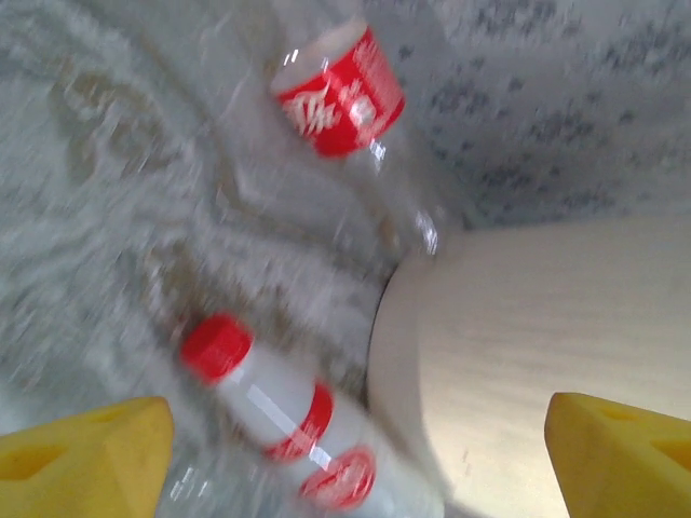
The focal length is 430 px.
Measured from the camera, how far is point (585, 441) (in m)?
0.08

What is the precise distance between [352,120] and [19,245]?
15.4 centimetres

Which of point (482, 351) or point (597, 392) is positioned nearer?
point (597, 392)

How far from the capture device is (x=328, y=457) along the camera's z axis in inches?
8.47

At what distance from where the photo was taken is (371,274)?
31.7 cm

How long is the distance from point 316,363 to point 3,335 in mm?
166

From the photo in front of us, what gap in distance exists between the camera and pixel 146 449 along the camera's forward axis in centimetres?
8.3

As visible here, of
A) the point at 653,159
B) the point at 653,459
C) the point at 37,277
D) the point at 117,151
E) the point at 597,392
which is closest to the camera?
the point at 653,459

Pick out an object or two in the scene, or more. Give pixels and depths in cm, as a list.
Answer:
- red-capped bottle (275, 416): 20.3 cm
- red-and-white label (340, 86): 20.8 cm

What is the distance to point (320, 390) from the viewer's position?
0.725 feet

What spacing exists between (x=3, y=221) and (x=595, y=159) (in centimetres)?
40.8

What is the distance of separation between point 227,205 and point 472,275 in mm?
166

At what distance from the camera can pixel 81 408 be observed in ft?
0.57

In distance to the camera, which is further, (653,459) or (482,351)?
(482,351)

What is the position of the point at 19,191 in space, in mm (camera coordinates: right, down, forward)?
(-124, -25, 156)

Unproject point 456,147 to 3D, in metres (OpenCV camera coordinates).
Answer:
(0.101, -0.108, 0.407)

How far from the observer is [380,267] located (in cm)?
32.5

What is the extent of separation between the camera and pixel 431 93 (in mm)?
351
